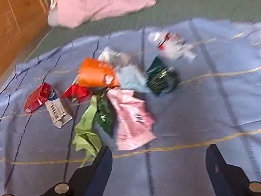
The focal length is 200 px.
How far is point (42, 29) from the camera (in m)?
0.93
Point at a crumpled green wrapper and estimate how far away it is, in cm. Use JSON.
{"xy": [87, 131], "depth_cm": 35.9}
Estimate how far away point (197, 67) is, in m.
0.46
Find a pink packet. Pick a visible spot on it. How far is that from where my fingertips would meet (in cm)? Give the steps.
Where the fingertips would meet: pixel (161, 153), depth ≈ 12.9 cm
Pink packet: pixel (131, 122), depth ≈ 34.3 cm
Forward = object depth − fingertip depth = 34.3 − 12.9 = 21.4 cm
Right of the fingertips ≈ -5.0 cm
Down from the fingertips ≈ 0.4 cm
Distance = √(forward² + right² + down²) = √(21.4² + (-5.0)² + 0.4²) = 22.0 cm
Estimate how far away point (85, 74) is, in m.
0.41
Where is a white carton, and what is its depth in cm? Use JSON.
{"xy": [58, 111], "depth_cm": 41.6}
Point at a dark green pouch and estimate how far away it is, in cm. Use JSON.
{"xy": [162, 78], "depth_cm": 39.3}
